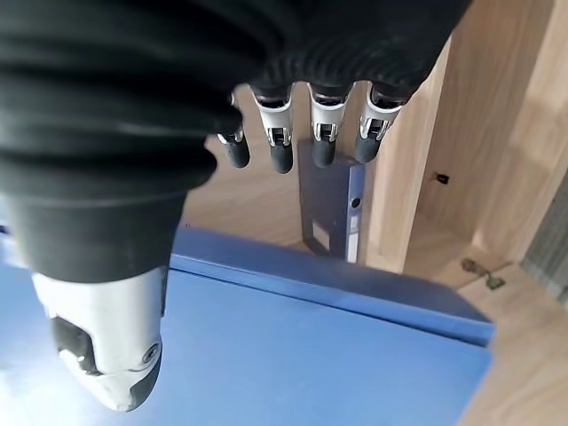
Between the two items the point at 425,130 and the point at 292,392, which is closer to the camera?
the point at 292,392

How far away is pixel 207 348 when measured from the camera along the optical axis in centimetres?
16.9

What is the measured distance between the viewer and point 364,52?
2.94 inches

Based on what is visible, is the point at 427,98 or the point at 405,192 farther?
the point at 405,192

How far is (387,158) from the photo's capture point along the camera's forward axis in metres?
0.465

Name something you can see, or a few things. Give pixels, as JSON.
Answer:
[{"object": "grey binder", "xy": [335, 200]}]

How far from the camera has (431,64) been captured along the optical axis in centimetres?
8.8

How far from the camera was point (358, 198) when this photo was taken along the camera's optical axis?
556mm

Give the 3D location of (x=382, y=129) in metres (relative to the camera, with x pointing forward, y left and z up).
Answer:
(0.156, -0.062, 0.054)

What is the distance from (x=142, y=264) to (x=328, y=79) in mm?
75

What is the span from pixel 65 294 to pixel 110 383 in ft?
0.149

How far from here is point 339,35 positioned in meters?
0.066

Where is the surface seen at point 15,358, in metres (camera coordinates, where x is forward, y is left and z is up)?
(0.185, 0.169, -0.087)

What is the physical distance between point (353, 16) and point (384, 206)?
48.1 centimetres

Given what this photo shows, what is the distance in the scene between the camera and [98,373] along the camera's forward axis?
0.291 ft

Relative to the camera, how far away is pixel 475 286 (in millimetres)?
646

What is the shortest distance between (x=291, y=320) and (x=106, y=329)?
0.105 metres

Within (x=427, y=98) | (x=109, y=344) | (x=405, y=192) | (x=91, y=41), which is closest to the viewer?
(x=91, y=41)
